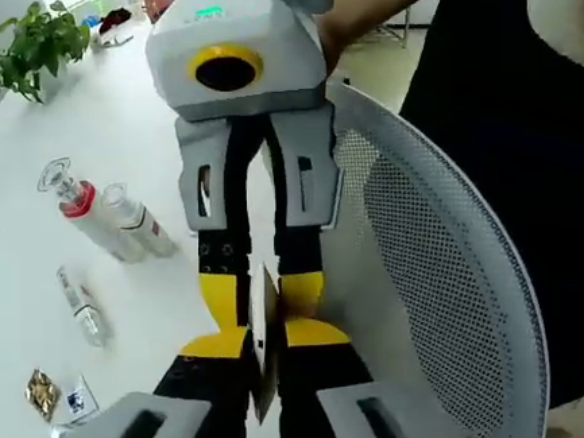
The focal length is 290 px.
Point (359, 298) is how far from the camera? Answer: 29.5 centimeters
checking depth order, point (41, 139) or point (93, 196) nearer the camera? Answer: point (93, 196)
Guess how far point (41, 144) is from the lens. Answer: 48.8 centimeters
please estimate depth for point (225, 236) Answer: 13.9 centimeters
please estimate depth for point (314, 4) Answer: 9.4 centimeters
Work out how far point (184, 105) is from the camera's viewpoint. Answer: 12.0 centimeters
